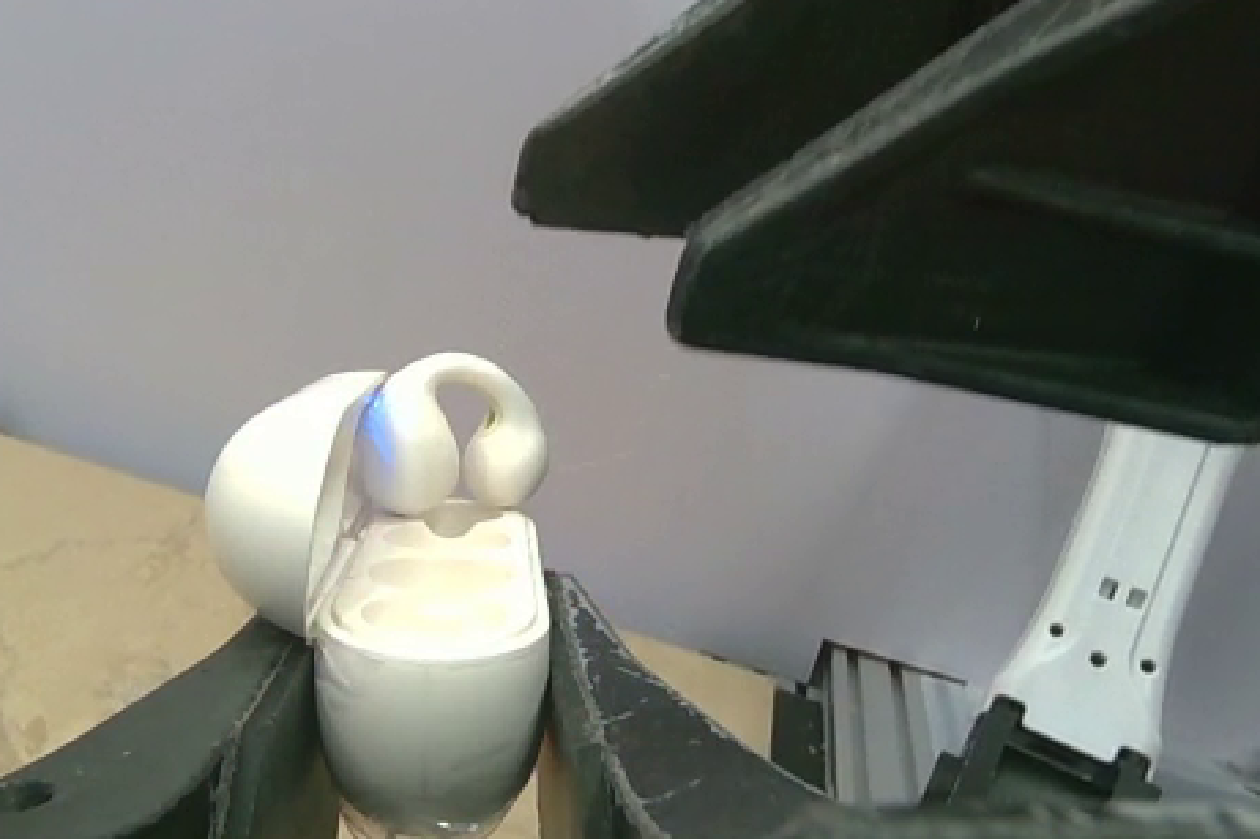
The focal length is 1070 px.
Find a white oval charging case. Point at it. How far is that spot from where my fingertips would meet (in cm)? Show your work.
Where the fingertips would meet: pixel (442, 603), depth ≈ 14.8 cm
White oval charging case: pixel (419, 610), depth ≈ 10.8 cm
Forward = object depth - fingertip depth = 10.8 - 14.8 = -4.0 cm
Right of the fingertips ≈ 0.0 cm
Down from the fingertips ≈ -0.6 cm
Distance = sqrt(forward^2 + right^2 + down^2) = sqrt((-4.0)^2 + 0.0^2 + (-0.6)^2) = 4.0 cm
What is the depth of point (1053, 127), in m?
0.12
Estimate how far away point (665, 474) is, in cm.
75.2
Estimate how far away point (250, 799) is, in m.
0.07
